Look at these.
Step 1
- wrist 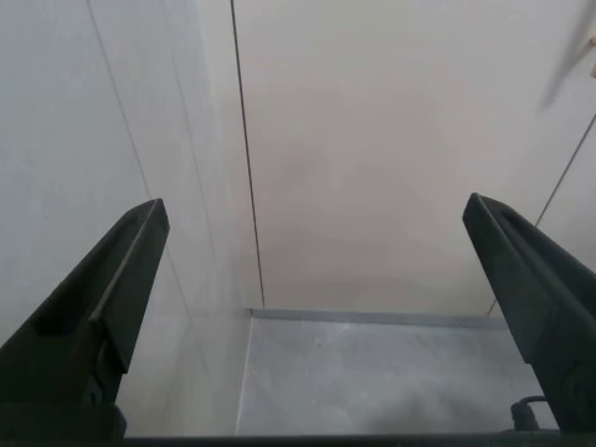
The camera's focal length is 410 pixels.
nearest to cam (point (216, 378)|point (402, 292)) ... point (216, 378)
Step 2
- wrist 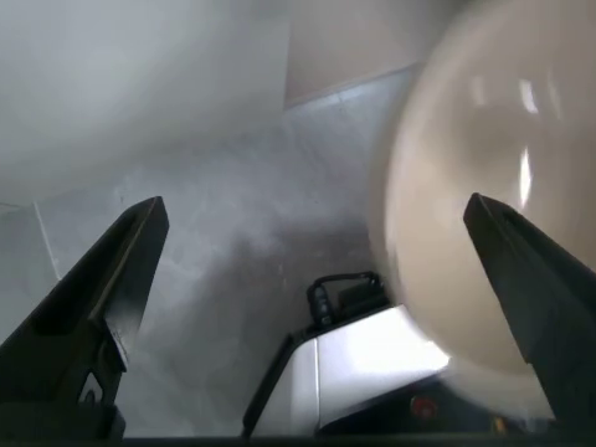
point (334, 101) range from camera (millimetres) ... 731
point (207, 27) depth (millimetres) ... 335
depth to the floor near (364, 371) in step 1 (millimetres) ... 725
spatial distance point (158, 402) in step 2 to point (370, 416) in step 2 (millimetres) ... 399
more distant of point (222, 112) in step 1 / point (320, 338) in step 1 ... point (320, 338) in step 1
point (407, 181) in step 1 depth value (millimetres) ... 585
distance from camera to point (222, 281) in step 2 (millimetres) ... 699
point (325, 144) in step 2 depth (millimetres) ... 726
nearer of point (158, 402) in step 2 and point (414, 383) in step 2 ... point (414, 383) in step 2
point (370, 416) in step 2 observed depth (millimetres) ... 467
